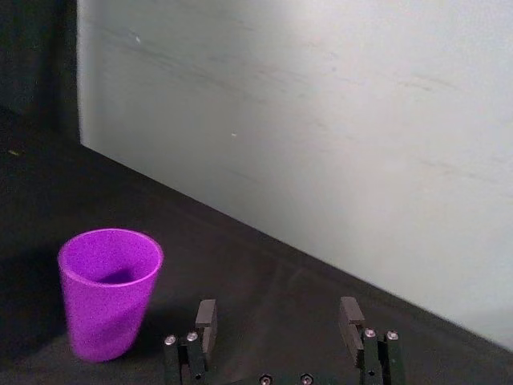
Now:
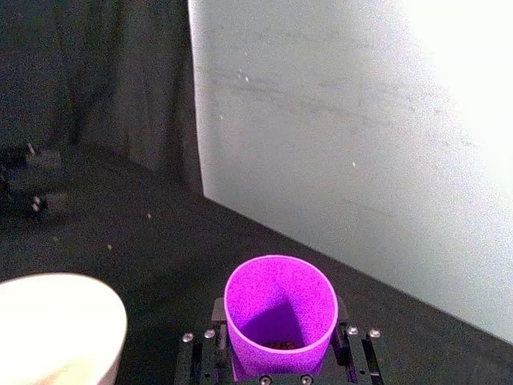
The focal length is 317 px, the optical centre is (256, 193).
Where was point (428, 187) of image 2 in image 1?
[290, 159]
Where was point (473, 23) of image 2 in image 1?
[328, 29]
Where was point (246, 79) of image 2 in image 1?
[137, 39]
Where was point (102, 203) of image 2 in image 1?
out of view
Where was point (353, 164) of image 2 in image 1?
[232, 134]
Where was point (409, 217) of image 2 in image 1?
[274, 185]
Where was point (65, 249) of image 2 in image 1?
out of view
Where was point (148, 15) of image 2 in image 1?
out of view
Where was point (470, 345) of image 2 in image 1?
[295, 261]
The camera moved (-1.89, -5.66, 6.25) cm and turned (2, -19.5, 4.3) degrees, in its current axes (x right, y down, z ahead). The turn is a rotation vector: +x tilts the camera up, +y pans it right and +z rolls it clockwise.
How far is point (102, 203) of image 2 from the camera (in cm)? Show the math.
Same point in image 1: out of view, so can't triangulate
Depth ≈ 53.0 cm
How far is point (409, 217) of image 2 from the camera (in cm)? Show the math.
Same point in image 1: (274, 185)
Lens distortion: small
Corrected for the turn = (274, 185) rotated by (-2, 19.5, -4.3) degrees = (389, 190)
Disparity in y = 190 - 217 = -27 px
Pixels from centre = 190 - 193 = -3 px
Depth = (focal length × move down - pixels from centre × move ahead) / disparity = (317 × (-5.66) - (-3) × 6.25) / (-27) = (-1794.22 - (-18.75)) / (-27) = -1775.47 / (-27) = 65.8 cm
